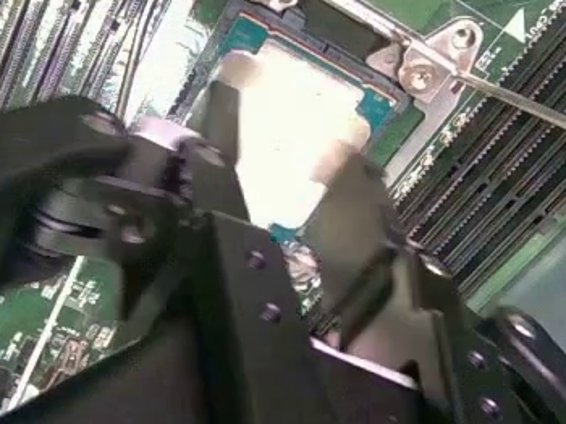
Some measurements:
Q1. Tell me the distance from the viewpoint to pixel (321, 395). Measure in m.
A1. 0.073 m.

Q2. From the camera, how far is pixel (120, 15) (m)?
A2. 0.154 m.

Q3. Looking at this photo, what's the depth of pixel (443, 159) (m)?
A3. 0.181 m.

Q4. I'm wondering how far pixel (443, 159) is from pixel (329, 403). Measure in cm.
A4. 12.1 cm.

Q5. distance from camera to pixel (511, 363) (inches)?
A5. 4.4 in.

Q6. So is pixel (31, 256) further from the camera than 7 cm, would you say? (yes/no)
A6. Yes.

